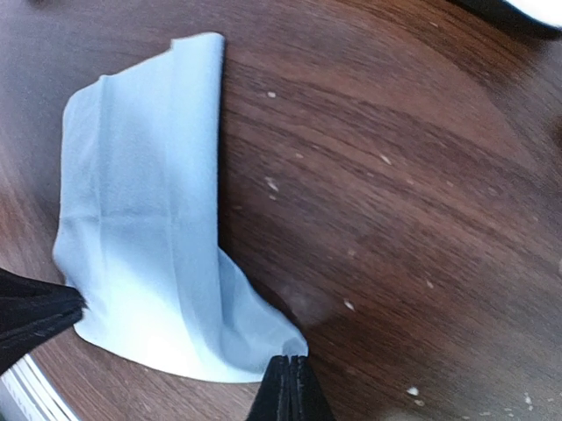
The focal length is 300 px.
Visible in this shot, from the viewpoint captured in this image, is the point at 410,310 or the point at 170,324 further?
the point at 170,324

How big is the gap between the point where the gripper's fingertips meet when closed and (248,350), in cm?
1.5

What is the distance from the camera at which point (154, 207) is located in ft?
0.34

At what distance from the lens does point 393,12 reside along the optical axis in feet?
0.27

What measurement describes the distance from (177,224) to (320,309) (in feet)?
0.18

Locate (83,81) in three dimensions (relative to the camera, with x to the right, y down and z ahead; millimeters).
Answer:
(-106, -67, 123)

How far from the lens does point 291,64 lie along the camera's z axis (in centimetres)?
9.1

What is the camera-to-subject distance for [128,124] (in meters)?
0.11

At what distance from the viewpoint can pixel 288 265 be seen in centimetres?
9.4

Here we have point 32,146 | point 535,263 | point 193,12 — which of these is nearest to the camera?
point 535,263

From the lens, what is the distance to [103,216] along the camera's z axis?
0.378ft

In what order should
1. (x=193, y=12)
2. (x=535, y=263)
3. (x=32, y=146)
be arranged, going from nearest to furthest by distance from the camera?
(x=535, y=263) → (x=193, y=12) → (x=32, y=146)

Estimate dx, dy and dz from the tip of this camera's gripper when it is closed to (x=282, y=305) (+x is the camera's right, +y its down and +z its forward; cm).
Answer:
(-0.3, -2.2, 0.3)

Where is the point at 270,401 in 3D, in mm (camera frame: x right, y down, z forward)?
(-4, 49, 64)

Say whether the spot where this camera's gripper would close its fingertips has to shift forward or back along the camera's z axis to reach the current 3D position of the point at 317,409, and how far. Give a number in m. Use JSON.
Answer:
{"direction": "back", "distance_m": 0.032}

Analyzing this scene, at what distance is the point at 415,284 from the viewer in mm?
83

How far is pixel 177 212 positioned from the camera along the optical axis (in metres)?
0.10

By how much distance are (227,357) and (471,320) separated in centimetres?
8.3

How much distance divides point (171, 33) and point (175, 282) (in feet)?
0.33

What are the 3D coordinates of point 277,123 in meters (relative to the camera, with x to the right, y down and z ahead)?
(-0.003, -0.027, 0.093)

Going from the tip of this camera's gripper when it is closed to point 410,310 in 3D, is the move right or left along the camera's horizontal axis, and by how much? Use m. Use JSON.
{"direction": "right", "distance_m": 0.037}

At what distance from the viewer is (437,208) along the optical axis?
0.08 m

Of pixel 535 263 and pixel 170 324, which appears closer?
pixel 535 263

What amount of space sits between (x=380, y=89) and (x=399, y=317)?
7.1cm

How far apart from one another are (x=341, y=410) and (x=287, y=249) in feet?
0.21

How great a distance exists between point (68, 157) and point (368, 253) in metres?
0.15

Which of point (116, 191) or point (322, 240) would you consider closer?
point (322, 240)
